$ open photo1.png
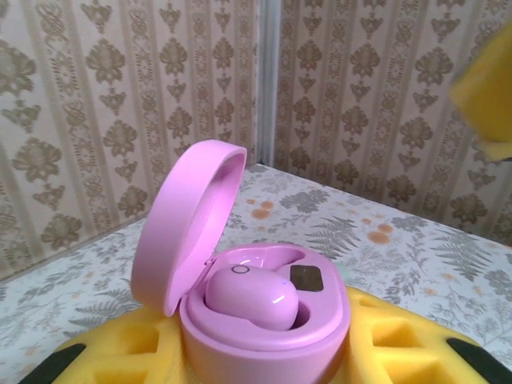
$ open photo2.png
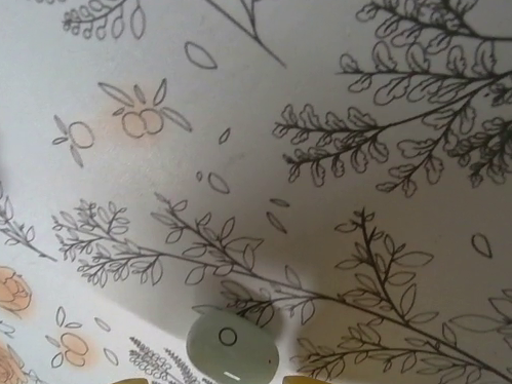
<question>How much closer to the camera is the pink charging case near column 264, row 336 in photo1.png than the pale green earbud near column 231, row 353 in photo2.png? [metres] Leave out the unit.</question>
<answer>0.030</answer>
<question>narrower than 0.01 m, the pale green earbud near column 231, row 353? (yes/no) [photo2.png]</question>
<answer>No</answer>
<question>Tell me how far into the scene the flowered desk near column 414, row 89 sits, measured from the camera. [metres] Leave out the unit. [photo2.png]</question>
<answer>0.063</answer>
